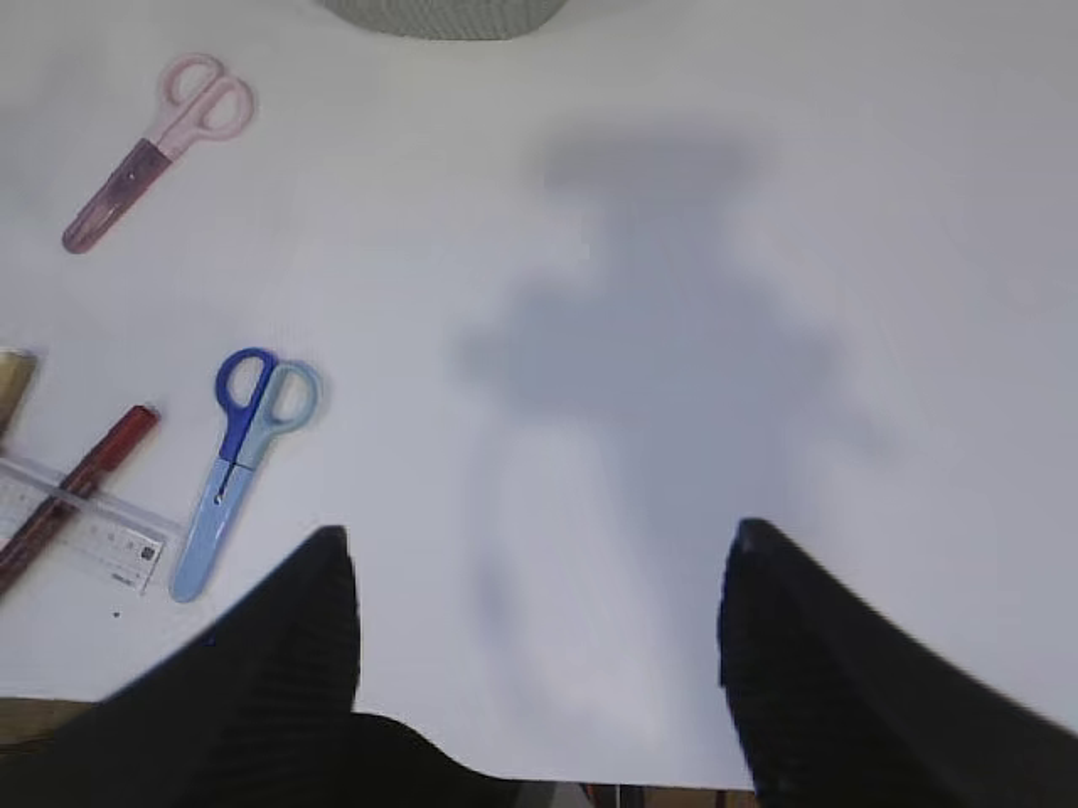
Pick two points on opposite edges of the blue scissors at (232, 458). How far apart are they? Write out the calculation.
True size ≈ 11.3 cm
Edge pixels: (172, 579), (281, 361)
Apparent size = √((281 - 172)² + (579 - 361)²) = 244 px
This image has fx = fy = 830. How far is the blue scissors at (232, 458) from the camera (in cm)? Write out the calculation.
Distance = focal length · true size / apparent size = 830 · 11.3 / 244 = 38.4 cm
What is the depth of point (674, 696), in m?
0.36
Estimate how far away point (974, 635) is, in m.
0.35
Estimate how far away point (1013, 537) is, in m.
0.36
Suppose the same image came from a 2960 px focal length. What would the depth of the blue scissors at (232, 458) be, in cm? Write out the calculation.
Distance = focal length · true size / apparent size = 2960 · 11.3 / 244 = 137.1 cm
